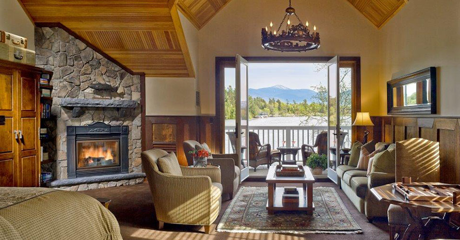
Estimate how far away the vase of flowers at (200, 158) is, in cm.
505.9
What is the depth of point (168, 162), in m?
4.170
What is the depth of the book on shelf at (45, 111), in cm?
585.9
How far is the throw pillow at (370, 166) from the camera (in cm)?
469.5
